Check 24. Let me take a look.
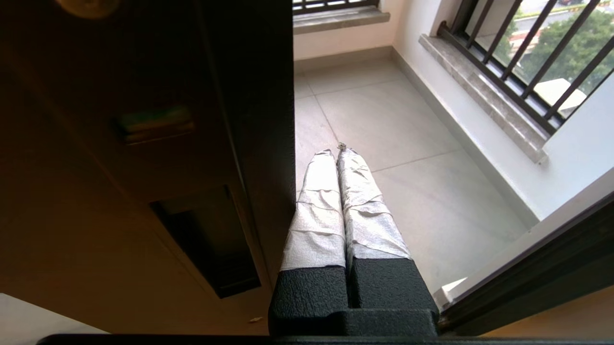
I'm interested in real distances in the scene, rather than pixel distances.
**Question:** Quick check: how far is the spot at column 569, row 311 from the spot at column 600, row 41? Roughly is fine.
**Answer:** Around 92 centimetres.

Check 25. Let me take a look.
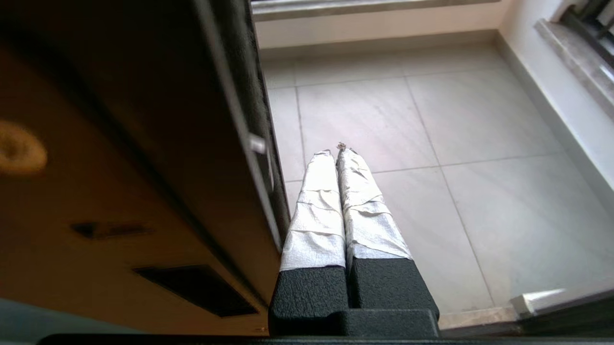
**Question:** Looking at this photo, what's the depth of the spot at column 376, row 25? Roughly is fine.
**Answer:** Around 162 centimetres.

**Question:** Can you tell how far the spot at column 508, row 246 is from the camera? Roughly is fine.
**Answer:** Around 117 centimetres.

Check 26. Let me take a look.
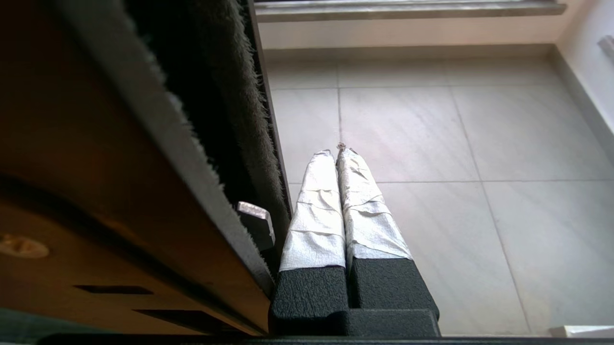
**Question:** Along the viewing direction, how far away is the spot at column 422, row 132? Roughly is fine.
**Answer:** Around 146 centimetres.

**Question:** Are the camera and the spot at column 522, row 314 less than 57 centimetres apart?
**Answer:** No.

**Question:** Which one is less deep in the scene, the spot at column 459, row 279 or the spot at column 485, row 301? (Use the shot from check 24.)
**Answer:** The spot at column 485, row 301.

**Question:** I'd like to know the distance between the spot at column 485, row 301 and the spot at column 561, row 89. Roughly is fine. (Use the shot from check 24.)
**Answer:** Around 88 centimetres.

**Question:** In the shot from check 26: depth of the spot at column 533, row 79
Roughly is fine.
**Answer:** Around 160 centimetres.

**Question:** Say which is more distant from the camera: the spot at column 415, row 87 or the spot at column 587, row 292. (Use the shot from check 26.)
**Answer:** The spot at column 415, row 87.

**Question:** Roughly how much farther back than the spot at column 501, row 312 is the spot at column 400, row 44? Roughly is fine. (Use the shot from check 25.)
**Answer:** Around 68 centimetres.

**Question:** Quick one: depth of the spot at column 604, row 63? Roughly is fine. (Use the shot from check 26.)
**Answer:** Around 136 centimetres.

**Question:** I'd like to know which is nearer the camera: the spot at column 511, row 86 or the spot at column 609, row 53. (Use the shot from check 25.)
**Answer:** The spot at column 609, row 53.

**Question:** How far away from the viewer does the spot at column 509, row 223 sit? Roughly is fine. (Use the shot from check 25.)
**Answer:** Around 121 centimetres.

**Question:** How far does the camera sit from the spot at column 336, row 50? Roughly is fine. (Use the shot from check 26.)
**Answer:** Around 167 centimetres.

